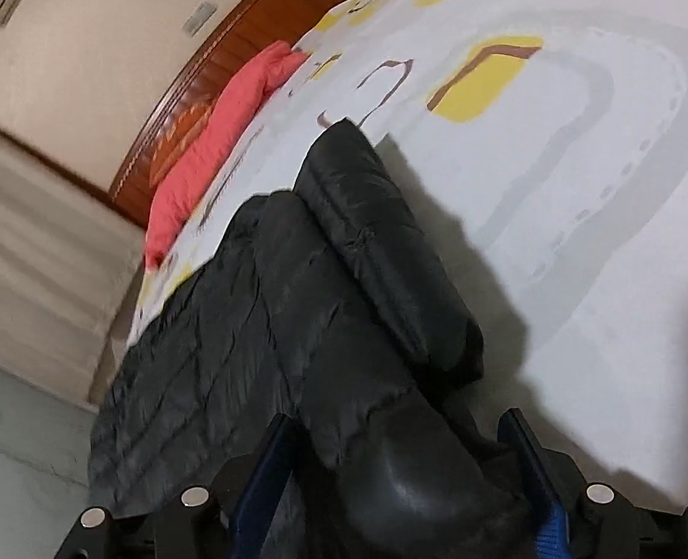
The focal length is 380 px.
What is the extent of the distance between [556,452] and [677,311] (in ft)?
0.165

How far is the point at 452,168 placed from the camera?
0.180 meters

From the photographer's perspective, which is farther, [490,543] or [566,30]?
[566,30]

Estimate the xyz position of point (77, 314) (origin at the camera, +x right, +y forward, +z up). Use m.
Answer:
(-1.378, 1.625, -0.125)

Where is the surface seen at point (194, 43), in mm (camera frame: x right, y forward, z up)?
(-673, 1346, 1022)

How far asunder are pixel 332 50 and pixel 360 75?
0.408 metres

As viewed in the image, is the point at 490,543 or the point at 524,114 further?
the point at 524,114

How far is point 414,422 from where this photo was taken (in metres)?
0.084

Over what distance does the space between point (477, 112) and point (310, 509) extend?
0.657 ft

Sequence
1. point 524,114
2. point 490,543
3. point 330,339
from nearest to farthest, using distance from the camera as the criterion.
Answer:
point 490,543
point 330,339
point 524,114

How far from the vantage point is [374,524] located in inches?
3.05

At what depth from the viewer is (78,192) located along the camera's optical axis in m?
1.411

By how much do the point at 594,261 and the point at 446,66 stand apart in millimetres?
215

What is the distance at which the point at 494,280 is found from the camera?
0.417ft

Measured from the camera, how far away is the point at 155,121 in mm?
1451

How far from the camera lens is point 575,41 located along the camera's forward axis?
0.155 meters

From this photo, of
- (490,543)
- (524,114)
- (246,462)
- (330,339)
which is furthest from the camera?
(524,114)

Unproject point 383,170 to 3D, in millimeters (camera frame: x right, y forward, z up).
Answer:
(18, 182, 53)

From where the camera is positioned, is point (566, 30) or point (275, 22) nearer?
point (566, 30)

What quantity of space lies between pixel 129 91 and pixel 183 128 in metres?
0.547

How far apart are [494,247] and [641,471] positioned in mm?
94

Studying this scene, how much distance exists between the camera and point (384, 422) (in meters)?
0.087

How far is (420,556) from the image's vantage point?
0.232 ft
